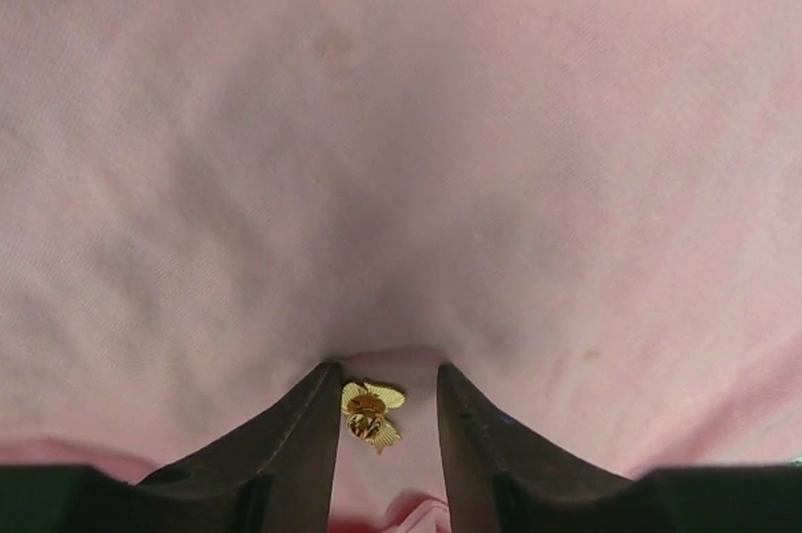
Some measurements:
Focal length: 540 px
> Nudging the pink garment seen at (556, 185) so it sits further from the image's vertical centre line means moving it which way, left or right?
right
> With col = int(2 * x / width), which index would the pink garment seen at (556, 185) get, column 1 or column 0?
column 1
